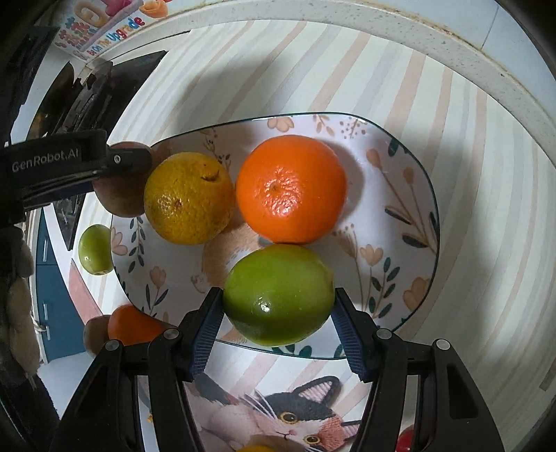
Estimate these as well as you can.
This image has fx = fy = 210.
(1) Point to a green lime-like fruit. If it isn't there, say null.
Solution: <278, 292>
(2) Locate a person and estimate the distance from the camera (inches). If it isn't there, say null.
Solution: null
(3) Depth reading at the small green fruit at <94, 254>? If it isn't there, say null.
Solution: 6.5 in.
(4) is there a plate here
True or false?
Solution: True.
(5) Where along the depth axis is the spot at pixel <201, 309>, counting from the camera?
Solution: 3.4 in.
